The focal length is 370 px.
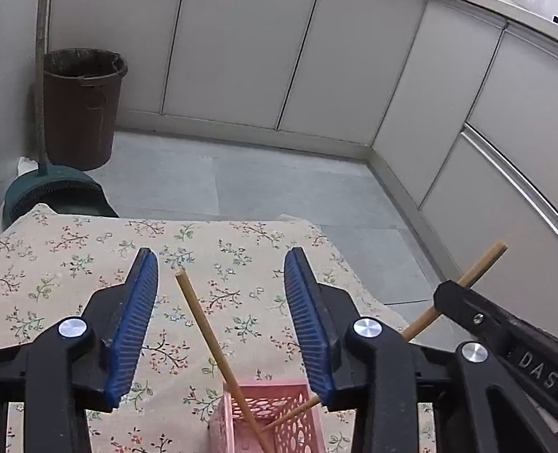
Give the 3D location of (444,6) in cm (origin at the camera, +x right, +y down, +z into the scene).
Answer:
(57.6, -67.9, 96.3)

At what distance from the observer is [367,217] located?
1.197 metres

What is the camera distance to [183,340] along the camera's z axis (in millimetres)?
392

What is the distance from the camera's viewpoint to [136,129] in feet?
3.759

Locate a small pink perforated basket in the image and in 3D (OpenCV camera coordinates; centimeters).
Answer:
(276,435), at (0.5, 21.4, 33.2)

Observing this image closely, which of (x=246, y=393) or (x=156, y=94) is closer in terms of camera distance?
(x=246, y=393)

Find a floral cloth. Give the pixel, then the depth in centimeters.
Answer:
[82,274], 40.2 centimeters

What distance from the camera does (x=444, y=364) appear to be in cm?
8.2

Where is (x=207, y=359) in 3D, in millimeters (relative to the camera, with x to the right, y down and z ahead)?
(-74, 149, 384)

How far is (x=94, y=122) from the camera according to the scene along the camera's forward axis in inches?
33.40

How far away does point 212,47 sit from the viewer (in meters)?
1.009

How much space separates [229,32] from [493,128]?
2.671 feet

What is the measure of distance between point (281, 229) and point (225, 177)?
1.963 ft

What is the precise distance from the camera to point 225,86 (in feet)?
3.654

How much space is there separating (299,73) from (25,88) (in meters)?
0.851

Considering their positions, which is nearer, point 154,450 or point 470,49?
point 154,450

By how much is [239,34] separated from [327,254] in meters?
0.772

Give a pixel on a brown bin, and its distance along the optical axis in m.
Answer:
(82, 106), 0.787 m

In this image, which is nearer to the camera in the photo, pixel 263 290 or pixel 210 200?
pixel 263 290

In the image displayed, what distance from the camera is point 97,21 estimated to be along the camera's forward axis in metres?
0.856
